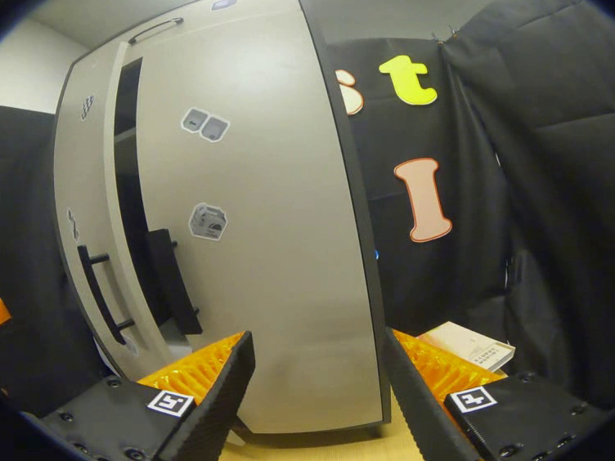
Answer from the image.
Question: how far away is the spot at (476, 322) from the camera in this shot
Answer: The depth is 81.4 cm.

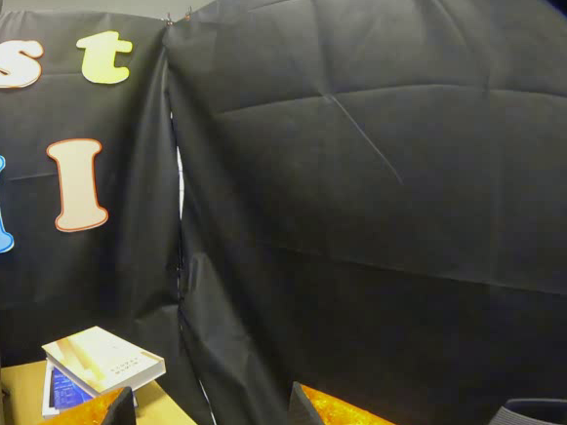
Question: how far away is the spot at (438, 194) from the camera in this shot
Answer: The depth is 50.6 cm.

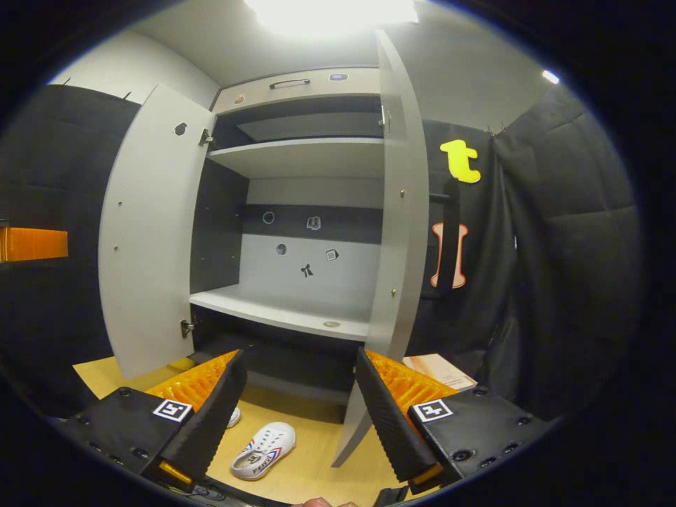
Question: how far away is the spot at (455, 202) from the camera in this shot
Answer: The depth is 89.1 cm.

